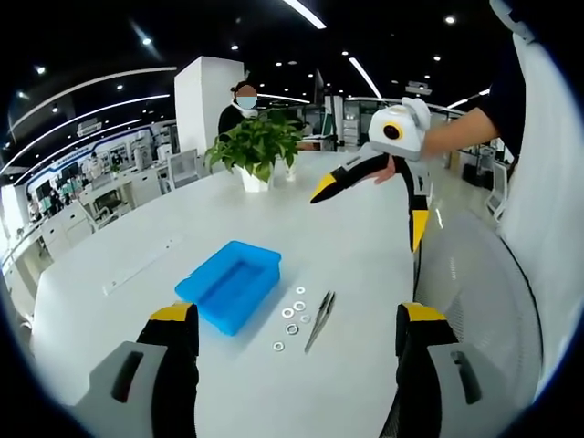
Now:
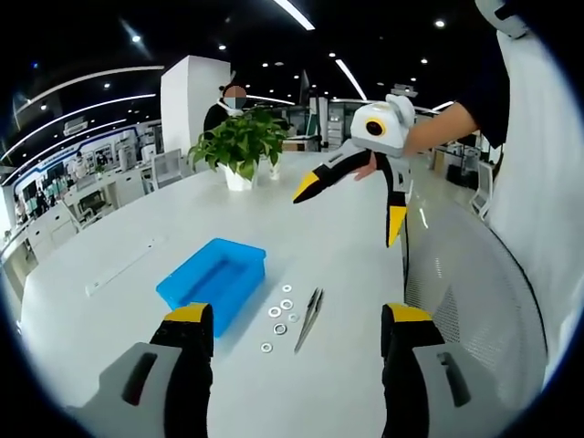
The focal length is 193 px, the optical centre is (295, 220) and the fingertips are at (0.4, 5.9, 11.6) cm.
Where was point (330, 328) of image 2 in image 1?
[342, 329]
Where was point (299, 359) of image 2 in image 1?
[310, 358]
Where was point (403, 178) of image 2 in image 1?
[423, 181]
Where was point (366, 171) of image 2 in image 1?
[385, 174]
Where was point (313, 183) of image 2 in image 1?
[330, 185]
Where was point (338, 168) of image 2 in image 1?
[356, 170]
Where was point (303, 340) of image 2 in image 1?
[314, 340]
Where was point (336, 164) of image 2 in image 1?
[353, 167]
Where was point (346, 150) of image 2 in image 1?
[364, 153]
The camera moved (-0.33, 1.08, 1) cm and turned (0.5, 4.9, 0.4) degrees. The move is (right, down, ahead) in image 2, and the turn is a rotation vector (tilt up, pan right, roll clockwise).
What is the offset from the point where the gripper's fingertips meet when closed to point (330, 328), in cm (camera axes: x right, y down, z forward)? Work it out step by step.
Match in image 1: (342, 329)
Lens distortion: too large to triangulate
Depth ~ 23.9 cm
Right of the camera ~ 5.0 cm
Down from the camera ~ 15.2 cm
From the fingertips = (right, down, depth) - fingertips = (5.0, 15.2, 23.9) - (0.4, 5.9, 11.6) = (4.6, 9.3, 12.3) cm
Between the fingers? no
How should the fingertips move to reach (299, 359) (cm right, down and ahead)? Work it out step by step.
Match in image 1: (310, 358)
Lens distortion: too large to triangulate
Depth ~ 19.7 cm
Right of the camera ~ 0.5 cm
Down from the camera ~ 17.5 cm
From the fingertips = (right, down, depth) - fingertips = (0.5, 17.5, 19.7) - (0.4, 5.9, 11.6) = (0.1, 11.6, 8.1) cm
Between the fingers? no
